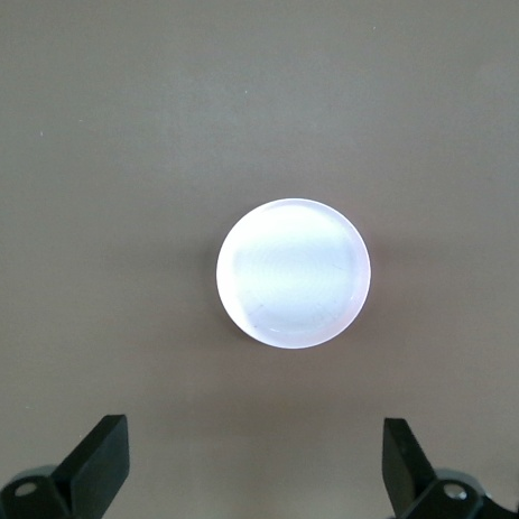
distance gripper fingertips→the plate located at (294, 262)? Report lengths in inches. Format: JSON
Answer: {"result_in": 14.9}
